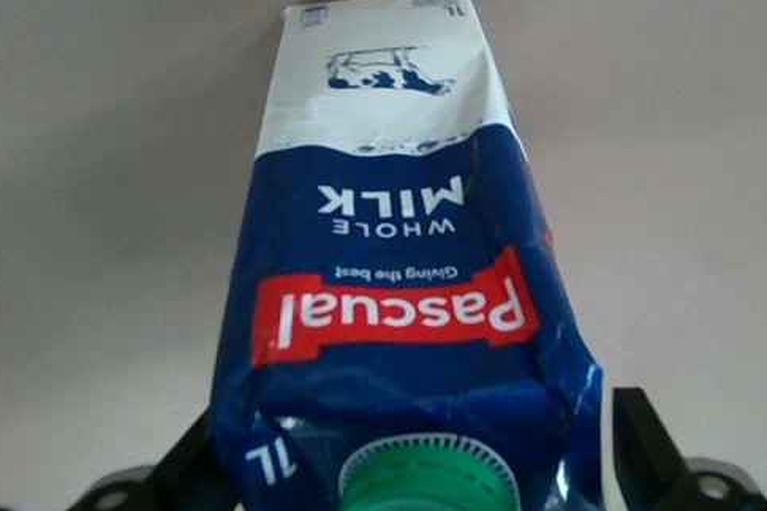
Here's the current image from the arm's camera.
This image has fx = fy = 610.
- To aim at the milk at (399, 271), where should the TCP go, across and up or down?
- left: 0.5 cm, up: 4.3 cm
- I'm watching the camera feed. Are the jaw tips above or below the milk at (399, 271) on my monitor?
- below
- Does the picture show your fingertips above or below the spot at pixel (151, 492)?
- above
